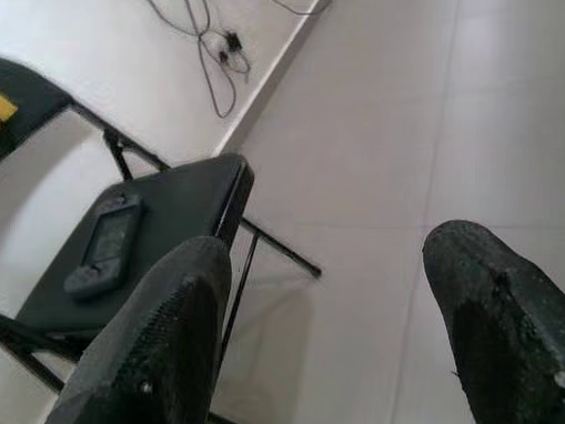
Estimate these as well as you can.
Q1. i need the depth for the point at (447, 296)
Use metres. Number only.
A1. 0.09

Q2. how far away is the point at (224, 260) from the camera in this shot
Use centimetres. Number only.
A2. 10

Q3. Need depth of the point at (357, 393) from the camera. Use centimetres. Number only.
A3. 89

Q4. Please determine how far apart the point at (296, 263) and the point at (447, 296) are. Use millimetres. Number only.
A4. 992

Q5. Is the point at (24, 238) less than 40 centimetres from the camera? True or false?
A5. false

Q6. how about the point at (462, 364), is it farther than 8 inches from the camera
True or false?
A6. false

